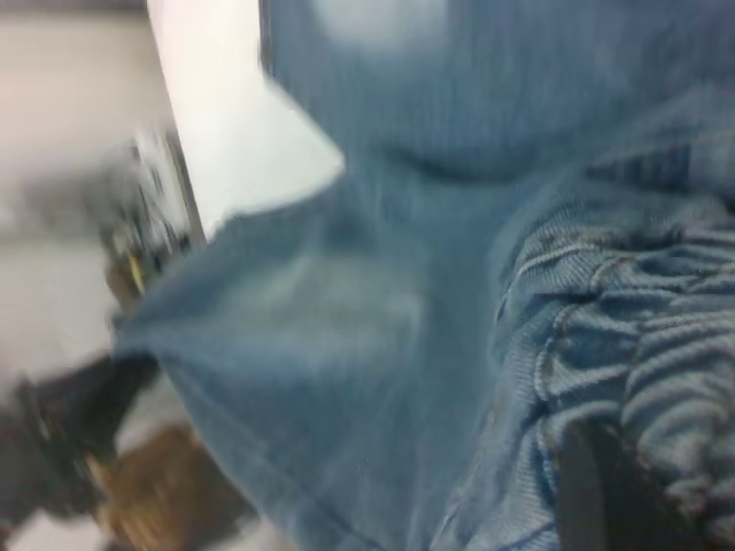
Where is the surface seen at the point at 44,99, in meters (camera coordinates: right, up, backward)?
(-0.443, 0.256, -0.986)

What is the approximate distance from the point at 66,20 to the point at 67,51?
43mm

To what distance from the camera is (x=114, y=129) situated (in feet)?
3.471

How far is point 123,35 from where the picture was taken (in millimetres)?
1028

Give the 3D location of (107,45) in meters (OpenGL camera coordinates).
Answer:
(-0.367, 0.343, -1.018)

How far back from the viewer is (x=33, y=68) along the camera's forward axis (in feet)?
3.178

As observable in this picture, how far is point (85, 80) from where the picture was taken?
3.310 feet

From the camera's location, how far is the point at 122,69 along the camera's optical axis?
1.032 metres

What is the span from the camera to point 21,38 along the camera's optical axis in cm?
95.4

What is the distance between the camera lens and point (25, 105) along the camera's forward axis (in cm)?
97.6

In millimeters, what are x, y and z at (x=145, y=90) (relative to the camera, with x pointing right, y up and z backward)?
(-324, 289, -1056)

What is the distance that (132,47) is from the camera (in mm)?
1035

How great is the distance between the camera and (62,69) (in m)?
0.989
